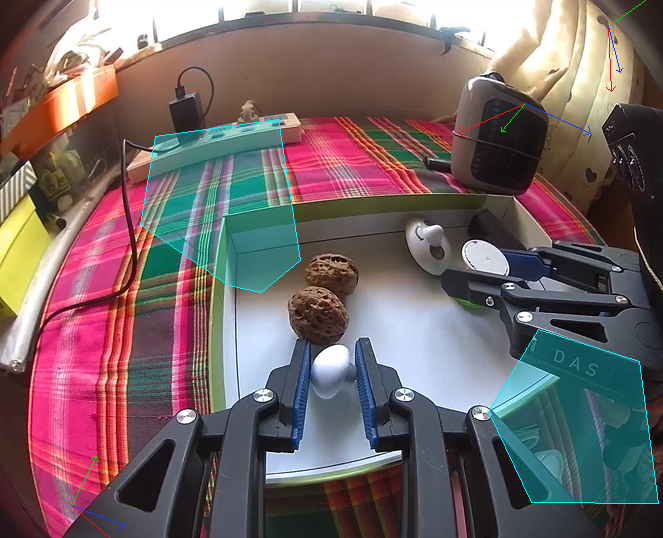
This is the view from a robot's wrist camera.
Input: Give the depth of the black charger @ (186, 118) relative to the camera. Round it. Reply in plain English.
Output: The black charger @ (186, 118) appears at a camera distance of 9 in.
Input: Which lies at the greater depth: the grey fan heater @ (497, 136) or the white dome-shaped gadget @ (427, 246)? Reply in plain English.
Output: Checking the grey fan heater @ (497, 136) against the white dome-shaped gadget @ (427, 246), the farther from the camera turns out to be the grey fan heater.
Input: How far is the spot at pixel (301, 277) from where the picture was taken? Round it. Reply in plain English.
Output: The spot at pixel (301, 277) is at a depth of 6 in.
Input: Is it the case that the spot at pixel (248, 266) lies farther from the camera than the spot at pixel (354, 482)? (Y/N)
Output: Y
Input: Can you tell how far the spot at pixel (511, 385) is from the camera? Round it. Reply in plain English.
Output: The camera is separated from the spot at pixel (511, 385) by 5 in.
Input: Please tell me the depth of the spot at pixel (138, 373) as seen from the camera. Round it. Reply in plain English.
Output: Along the camera's viewing axis, the spot at pixel (138, 373) is 5 in out.
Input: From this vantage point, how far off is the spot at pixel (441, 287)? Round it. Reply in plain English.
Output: The depth of the spot at pixel (441, 287) is 6 in.
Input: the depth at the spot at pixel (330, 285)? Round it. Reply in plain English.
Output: Seen from the camera, the spot at pixel (330, 285) lies at a depth of 5 in.
